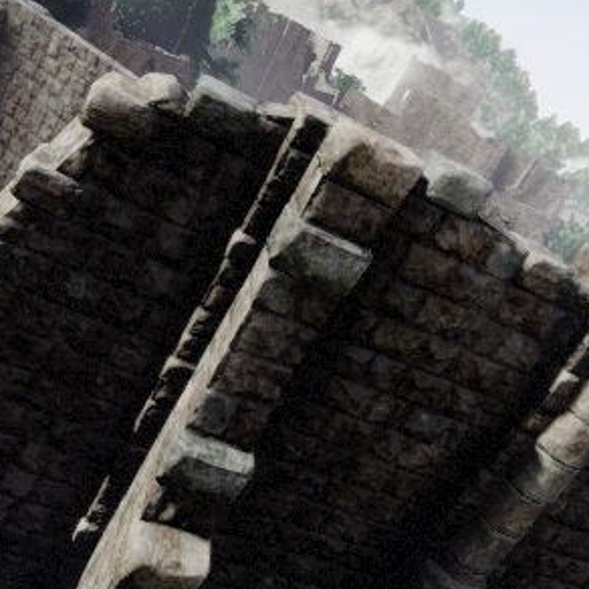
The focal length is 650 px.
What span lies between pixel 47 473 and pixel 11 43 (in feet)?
46.3

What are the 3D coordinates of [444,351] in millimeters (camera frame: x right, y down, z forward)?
(1841, 707, 7797)

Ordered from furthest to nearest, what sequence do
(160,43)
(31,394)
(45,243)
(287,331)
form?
(160,43), (31,394), (45,243), (287,331)

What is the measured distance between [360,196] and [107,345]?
349cm

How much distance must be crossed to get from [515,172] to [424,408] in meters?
77.4

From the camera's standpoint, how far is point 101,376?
7.60m

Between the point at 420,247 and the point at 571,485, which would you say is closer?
the point at 420,247

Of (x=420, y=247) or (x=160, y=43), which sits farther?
(x=160, y=43)

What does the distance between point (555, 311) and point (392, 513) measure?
139 inches

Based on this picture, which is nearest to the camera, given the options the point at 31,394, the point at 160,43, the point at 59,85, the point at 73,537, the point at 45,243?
the point at 45,243

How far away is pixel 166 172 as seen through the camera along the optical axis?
666 cm

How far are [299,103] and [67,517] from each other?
5999 mm

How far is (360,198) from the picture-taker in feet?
19.1

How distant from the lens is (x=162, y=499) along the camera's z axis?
21.3 feet

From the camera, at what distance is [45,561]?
874 centimetres

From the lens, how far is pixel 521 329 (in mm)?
7741

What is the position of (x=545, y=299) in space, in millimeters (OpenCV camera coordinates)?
(2966, 67, 7528)

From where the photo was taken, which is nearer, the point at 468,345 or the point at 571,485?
the point at 468,345

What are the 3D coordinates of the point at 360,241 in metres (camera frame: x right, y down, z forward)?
(0.62, -0.49, 5.98)

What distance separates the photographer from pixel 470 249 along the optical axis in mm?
7258

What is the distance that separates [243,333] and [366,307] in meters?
1.87

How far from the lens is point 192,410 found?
6.42m

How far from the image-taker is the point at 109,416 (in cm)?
784
